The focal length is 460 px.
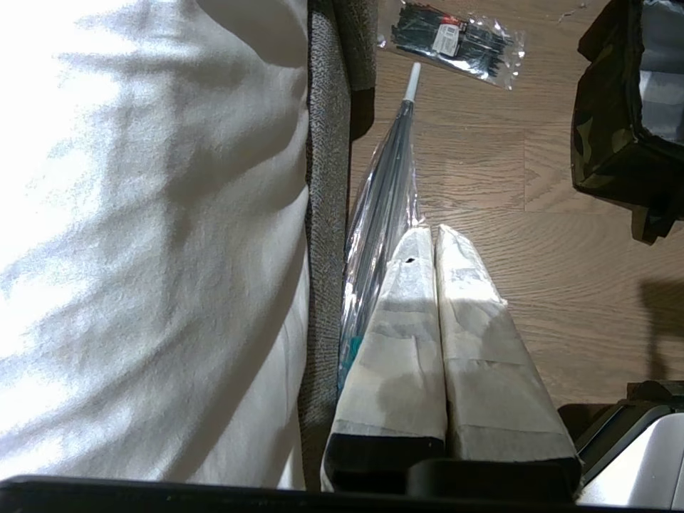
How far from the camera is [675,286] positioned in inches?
24.81

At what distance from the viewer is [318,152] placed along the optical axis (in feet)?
1.30

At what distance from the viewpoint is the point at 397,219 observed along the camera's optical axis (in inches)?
26.50

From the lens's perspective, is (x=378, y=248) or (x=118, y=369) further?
(x=378, y=248)

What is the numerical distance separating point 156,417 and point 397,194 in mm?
559

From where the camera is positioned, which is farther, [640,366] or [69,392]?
[640,366]

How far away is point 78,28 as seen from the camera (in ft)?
0.48

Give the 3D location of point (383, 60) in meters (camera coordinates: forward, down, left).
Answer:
(0.739, -0.312, -0.068)

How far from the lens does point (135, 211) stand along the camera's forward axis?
156 millimetres

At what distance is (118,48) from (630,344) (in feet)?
2.31

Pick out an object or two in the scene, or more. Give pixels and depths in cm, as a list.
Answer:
- sofa (323, 213): 42.1 cm

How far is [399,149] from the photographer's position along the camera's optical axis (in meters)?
0.70

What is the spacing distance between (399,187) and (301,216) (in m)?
0.38

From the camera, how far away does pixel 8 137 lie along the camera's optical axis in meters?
0.13

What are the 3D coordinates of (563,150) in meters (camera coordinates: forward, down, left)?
(0.681, -0.162, -0.338)

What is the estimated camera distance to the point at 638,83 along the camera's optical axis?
1.722ft

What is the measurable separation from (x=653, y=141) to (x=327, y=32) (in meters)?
0.38

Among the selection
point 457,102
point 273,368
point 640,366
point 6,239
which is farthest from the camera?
point 457,102
